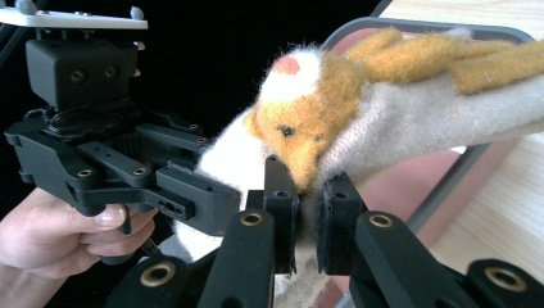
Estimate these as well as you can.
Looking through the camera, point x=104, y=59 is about 160 mm away.
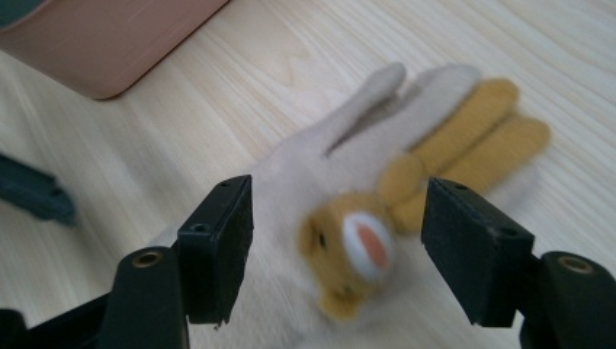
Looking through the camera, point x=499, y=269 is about 68 mm away.
